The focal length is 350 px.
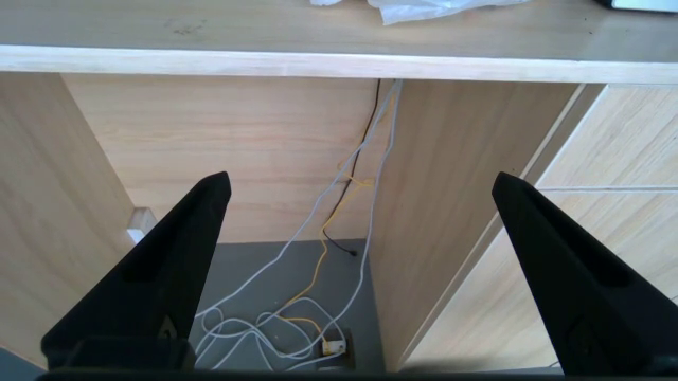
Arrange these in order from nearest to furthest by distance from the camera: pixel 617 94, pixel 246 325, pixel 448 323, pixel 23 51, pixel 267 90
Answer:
pixel 23 51 < pixel 617 94 < pixel 448 323 < pixel 267 90 < pixel 246 325

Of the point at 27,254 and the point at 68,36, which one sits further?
the point at 27,254

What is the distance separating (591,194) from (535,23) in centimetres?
20.7

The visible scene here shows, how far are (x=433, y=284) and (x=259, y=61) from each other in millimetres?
519

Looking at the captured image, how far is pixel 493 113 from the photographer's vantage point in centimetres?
43.7

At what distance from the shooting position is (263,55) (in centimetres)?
25.9

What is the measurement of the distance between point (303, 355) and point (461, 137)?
0.783m

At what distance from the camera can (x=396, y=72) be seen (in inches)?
10.93

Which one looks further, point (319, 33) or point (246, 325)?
point (246, 325)

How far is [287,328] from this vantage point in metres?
1.055

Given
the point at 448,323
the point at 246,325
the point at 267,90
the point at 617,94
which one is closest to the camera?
the point at 617,94

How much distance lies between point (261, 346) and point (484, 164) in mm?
841

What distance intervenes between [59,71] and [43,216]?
1.905ft

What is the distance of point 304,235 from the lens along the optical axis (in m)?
1.207

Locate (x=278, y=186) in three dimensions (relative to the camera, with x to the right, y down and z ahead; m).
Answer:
(-0.161, -0.039, 1.030)

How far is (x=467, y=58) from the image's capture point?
271mm

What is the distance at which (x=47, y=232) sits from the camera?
704 millimetres

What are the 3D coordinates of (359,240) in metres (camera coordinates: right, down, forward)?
(0.091, 0.142, 1.229)

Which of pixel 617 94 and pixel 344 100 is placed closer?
pixel 617 94

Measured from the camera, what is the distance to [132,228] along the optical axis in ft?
3.303

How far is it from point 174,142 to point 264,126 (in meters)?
0.234

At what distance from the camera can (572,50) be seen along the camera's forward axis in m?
0.284

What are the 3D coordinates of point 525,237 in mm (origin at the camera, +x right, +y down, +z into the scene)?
(59, 11, 108)
